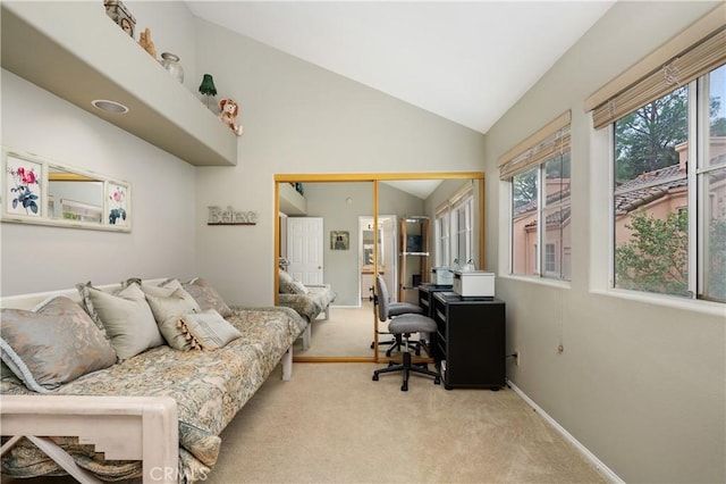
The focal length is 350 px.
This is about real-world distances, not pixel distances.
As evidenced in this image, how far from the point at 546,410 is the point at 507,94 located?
8.00ft

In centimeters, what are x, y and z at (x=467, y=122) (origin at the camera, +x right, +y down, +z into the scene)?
(109, -124, 365)

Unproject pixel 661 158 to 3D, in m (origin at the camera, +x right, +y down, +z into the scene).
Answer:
(1.39, -0.39, 1.64)

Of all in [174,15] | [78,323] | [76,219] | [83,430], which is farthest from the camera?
[174,15]

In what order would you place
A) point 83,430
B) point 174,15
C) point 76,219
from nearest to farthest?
point 83,430 < point 76,219 < point 174,15

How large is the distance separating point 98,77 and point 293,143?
205 cm

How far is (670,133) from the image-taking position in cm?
159

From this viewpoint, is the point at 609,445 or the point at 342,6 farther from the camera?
the point at 342,6

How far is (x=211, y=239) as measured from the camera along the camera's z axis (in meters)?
3.81

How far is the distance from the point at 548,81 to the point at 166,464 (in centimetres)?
301

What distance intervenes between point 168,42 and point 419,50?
2.33 m

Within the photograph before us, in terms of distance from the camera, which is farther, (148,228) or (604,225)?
(148,228)

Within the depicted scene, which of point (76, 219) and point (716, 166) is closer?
point (716, 166)

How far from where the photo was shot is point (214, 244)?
12.5 feet

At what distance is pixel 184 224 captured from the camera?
362 centimetres

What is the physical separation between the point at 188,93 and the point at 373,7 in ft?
5.13

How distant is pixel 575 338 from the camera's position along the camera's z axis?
2.10 metres

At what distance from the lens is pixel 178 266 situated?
351 centimetres

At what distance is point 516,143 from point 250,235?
2.77 metres

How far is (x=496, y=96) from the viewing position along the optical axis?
3008mm

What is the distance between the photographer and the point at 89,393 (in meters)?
1.51

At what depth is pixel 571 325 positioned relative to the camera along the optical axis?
2152 millimetres

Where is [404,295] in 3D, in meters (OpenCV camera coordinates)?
(0.46, 0.60, 3.95)
